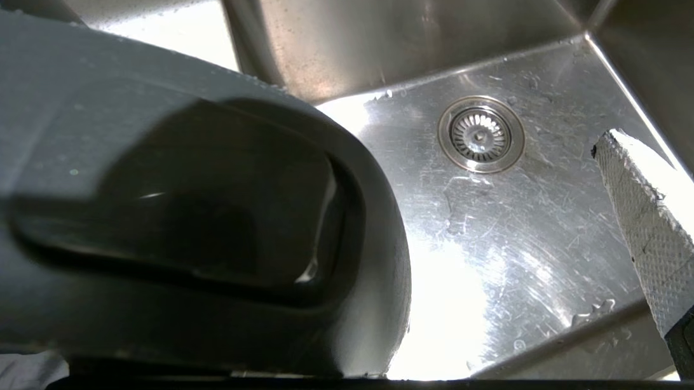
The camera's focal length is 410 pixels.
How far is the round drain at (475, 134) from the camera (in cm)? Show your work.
Real size ≈ 11.6 cm
Opposite edges: (438, 134), (523, 134)
Size in the image = 523 − 438 = 85 px
Depth = focal length × real size / size in the image = 410 × 11.6 / 85 = 56.0 cm
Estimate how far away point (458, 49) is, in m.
0.580
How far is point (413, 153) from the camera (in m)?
0.555
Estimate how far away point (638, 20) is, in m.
0.544
